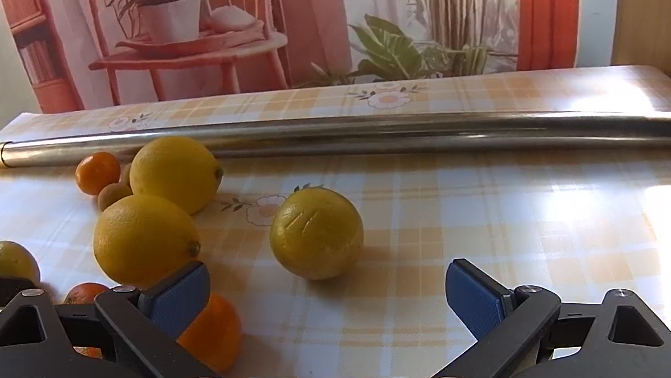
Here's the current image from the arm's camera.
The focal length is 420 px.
**Can I get the width of the lemon near column 317, row 226?
Options: 1.8 inches | 0.4 inches | 3.7 inches | 0.9 inches**
1.8 inches

**In three-dimensional space, how far apart are the lemon near column 317, row 226 and the orange near column 99, row 168?
Options: 8.3 inches | 5.7 inches**
8.3 inches

**Which has the lower depth value, the orange near column 99, row 168 or the lemon near column 317, row 226?
Options: the orange | the lemon**
the lemon

